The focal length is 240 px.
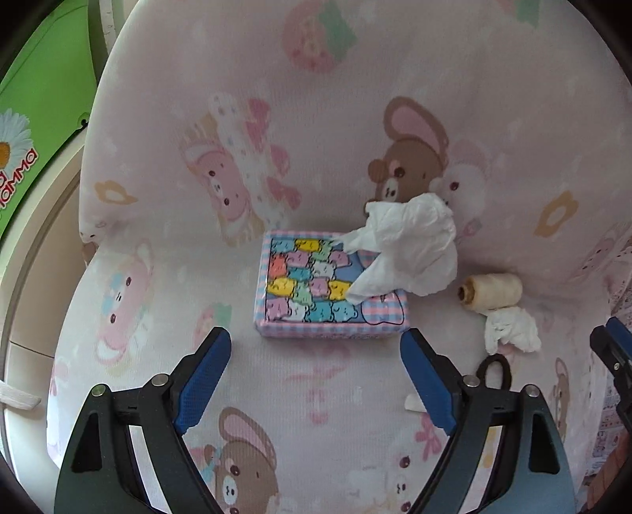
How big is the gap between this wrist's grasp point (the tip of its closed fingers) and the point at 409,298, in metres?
0.061

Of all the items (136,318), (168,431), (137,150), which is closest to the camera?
(168,431)

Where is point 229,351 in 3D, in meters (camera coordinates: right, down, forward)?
(-0.043, 0.044, 0.112)

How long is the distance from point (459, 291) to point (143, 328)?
0.200m

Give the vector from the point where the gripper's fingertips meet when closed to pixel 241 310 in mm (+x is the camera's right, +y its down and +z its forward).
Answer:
(-40, -9, -1)

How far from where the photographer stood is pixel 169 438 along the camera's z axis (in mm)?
43

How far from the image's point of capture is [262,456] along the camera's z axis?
0.305 ft

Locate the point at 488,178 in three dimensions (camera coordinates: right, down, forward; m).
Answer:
(0.079, -0.039, 0.085)

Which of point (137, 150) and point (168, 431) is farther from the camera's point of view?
point (137, 150)

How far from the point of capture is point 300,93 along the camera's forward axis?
79 millimetres

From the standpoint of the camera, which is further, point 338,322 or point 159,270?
point 159,270

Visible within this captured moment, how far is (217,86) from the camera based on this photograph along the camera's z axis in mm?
77

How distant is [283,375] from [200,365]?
4.9 cm

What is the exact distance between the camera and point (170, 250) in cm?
14.1

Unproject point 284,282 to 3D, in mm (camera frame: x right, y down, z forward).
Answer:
(-14, 9, 109)

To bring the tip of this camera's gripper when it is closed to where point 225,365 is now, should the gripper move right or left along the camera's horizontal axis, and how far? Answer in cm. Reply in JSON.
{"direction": "left", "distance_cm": 4.3}

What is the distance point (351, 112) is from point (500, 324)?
151mm

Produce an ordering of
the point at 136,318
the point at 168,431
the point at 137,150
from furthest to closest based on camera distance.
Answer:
the point at 136,318
the point at 137,150
the point at 168,431

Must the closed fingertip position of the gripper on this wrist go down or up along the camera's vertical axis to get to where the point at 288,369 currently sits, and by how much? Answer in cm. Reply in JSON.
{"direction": "down", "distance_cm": 2.0}

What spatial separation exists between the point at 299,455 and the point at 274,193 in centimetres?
14.0

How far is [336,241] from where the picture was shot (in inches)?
4.83

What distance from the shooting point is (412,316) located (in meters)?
0.135

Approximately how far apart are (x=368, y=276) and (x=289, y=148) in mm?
68

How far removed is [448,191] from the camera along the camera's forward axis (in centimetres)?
9.9

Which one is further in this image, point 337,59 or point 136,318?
point 136,318

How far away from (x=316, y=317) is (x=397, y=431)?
0.081 meters

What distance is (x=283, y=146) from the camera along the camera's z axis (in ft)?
0.335
